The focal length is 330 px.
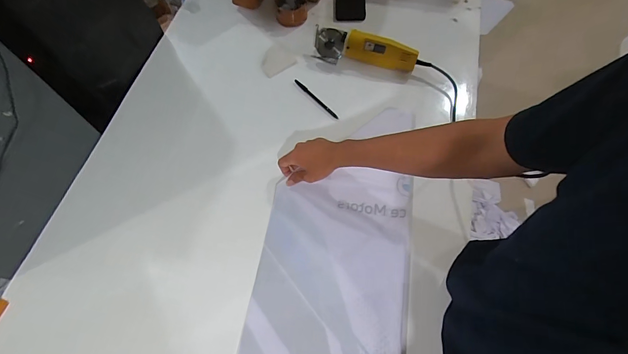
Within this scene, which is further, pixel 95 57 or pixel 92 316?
pixel 95 57

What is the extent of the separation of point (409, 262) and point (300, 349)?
23.4cm

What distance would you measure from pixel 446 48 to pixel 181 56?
28.03 inches

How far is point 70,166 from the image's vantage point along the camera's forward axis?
2.153ft

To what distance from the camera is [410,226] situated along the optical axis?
23.79 inches

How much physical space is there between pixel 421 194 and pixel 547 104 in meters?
0.31

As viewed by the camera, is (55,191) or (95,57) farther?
(95,57)

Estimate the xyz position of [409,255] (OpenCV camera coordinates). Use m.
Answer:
(0.170, 0.140, 0.584)

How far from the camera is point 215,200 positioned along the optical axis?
0.67 metres

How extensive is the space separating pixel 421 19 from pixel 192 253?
0.80 meters

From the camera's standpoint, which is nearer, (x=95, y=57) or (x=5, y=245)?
(x=5, y=245)

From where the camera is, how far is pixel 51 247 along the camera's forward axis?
0.62 meters

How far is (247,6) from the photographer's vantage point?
35.19 inches

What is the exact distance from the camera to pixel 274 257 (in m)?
0.59

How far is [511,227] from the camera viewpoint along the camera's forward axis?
1.36 meters

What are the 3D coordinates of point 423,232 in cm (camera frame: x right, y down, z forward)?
(20.0, 10.2, 59.8)

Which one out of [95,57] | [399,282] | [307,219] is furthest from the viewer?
[95,57]

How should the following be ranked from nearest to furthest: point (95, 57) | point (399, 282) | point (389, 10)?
point (399, 282)
point (95, 57)
point (389, 10)

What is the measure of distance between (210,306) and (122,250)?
0.20 metres

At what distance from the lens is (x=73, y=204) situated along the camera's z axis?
2.206 ft

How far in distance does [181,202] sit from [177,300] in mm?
188

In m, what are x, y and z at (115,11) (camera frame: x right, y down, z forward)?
(-0.433, -0.360, 0.724)

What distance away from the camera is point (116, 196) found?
672mm
